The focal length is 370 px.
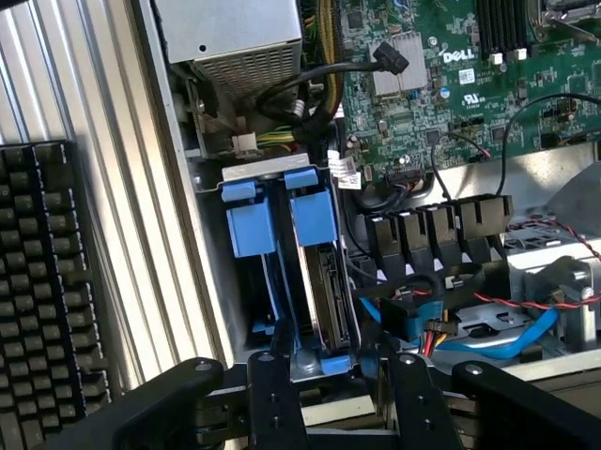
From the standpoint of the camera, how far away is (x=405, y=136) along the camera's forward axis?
0.323 metres

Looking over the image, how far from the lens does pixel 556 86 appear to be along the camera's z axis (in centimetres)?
32.0

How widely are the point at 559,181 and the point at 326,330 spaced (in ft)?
0.949

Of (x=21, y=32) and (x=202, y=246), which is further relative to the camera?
(x=21, y=32)

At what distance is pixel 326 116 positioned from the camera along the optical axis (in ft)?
0.818

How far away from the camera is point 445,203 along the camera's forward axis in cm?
27.6

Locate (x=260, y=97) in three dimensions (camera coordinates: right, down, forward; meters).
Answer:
(-0.027, -0.088, 0.247)

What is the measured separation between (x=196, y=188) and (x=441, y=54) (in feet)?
0.830

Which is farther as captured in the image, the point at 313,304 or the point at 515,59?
the point at 515,59

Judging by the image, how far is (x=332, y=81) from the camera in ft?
0.785

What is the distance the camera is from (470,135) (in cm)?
32.5

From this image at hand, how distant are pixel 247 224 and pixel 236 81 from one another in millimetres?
91

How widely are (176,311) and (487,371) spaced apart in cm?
31.8

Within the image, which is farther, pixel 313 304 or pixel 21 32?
pixel 21 32

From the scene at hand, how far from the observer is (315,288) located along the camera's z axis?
0.203 meters

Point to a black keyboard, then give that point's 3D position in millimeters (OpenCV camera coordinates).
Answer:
[42, 299], at (-227, 62, 322)

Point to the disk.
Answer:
(327,281)

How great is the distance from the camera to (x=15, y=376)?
0.333 m

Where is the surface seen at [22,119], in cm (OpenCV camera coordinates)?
(-25.0, -9.9, 32.8)
